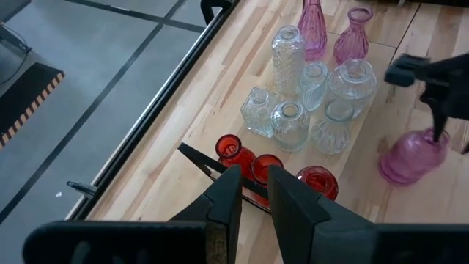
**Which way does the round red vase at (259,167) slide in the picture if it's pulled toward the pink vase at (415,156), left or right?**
Right.

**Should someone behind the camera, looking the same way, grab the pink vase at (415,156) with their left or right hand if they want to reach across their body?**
Left.

